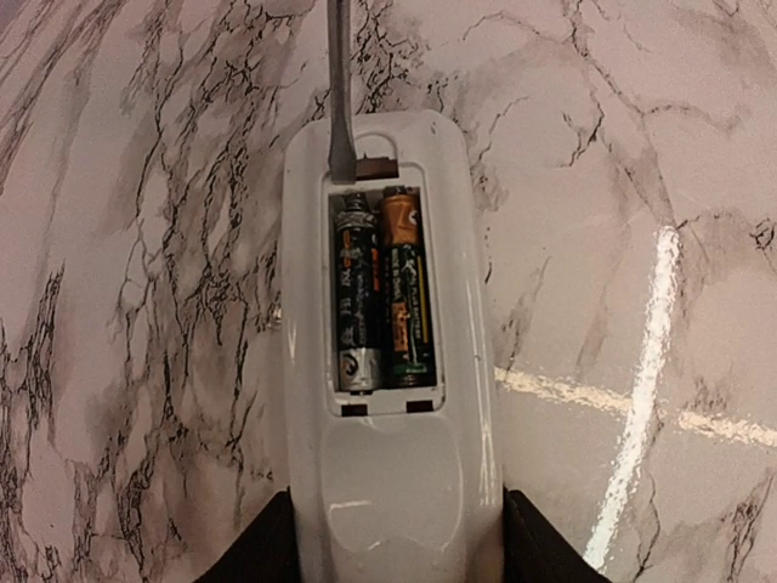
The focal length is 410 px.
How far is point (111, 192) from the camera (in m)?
0.134
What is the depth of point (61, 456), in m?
0.117
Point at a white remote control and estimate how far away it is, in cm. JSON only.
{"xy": [389, 474], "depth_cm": 7.9}
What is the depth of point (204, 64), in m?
0.140
